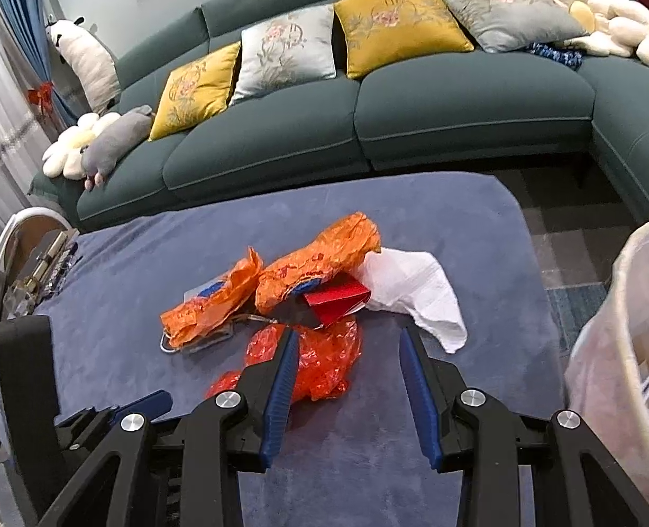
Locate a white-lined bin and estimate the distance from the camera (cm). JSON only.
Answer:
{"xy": [627, 303], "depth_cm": 13.3}

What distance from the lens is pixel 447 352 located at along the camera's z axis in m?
0.257

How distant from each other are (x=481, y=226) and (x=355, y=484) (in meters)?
0.290

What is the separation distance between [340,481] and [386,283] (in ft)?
0.598

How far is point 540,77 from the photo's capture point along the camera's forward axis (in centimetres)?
64.2

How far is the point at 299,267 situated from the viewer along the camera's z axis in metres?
0.313

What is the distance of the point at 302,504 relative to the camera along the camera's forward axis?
8.18 inches

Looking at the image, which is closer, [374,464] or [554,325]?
[374,464]

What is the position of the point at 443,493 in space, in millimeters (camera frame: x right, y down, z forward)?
(82, 167, 182)

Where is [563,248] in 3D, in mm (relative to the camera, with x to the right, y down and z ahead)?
(670, -39, 748)

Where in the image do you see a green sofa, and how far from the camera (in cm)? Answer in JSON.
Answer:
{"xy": [453, 113], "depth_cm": 73.4}

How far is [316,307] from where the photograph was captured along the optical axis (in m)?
0.284

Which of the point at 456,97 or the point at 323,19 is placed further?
the point at 323,19

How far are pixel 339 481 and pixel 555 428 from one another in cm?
20.5

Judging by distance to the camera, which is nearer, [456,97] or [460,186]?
[460,186]

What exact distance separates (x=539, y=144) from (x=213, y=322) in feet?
2.979

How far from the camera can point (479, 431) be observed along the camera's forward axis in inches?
2.56

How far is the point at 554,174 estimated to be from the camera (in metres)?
0.924

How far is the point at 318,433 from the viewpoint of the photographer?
0.247m
